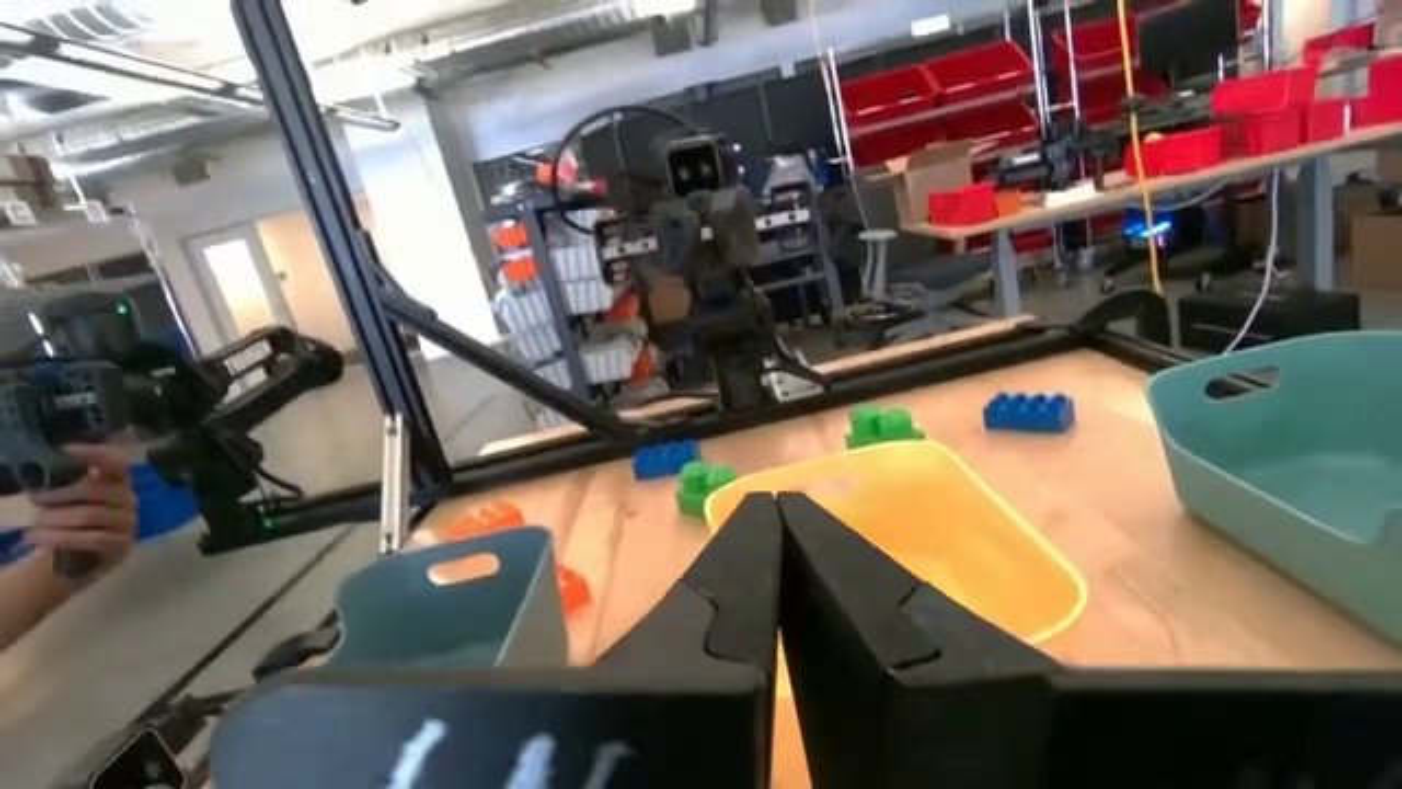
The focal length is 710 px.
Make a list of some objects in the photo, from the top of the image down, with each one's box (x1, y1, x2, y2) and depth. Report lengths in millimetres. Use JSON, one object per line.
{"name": "red storage bin", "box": [1052, 15, 1137, 81], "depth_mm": 4016}
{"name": "red storage bin", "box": [1303, 22, 1376, 66], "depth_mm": 3087}
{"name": "red storage bin", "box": [922, 42, 1032, 105], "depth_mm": 3951}
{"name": "red storage bin", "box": [839, 66, 940, 127], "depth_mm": 3999}
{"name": "red storage bin", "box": [1209, 68, 1317, 116], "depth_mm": 2297}
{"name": "red storage bin", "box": [1303, 99, 1347, 142], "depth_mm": 2322}
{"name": "red storage bin", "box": [935, 99, 1038, 149], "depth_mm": 4004}
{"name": "red storage bin", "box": [852, 121, 944, 167], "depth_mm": 4043}
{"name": "red storage bin", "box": [1124, 125, 1225, 178], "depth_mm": 2409}
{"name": "cardboard box", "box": [861, 140, 975, 226], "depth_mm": 2771}
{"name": "red storage bin", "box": [927, 182, 997, 226], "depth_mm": 2472}
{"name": "cardboard box", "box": [1349, 213, 1402, 289], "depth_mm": 2948}
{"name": "teal plastic bin", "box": [1148, 331, 1402, 642], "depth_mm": 421}
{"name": "blue toy block", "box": [984, 392, 1076, 434], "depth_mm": 584}
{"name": "green toy block", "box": [846, 405, 924, 449], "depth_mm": 599}
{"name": "blue toy block", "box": [633, 441, 701, 480], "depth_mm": 683}
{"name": "yellow plastic bin", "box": [705, 441, 1087, 644], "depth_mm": 419}
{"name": "green toy block", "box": [677, 460, 738, 519], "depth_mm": 570}
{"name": "teal plastic bin", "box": [324, 526, 567, 668], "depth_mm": 430}

